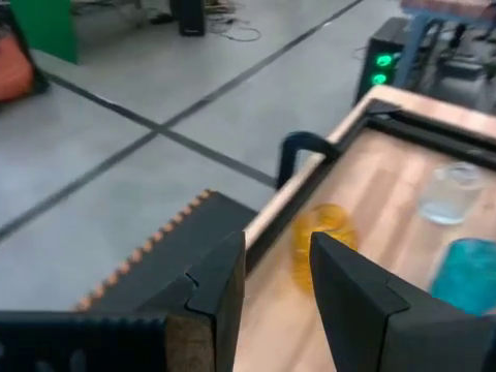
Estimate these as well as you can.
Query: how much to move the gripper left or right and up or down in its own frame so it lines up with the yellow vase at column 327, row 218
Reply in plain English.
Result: The in-plane displacement from the gripper axis to the yellow vase at column 327, row 218 amounts to 6.7 cm right and 9.3 cm down.
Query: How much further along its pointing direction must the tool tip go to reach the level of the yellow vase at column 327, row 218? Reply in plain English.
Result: Only counting the approach direction, the yellow vase at column 327, row 218 is forward of the fingertip plane by 22.2 cm.
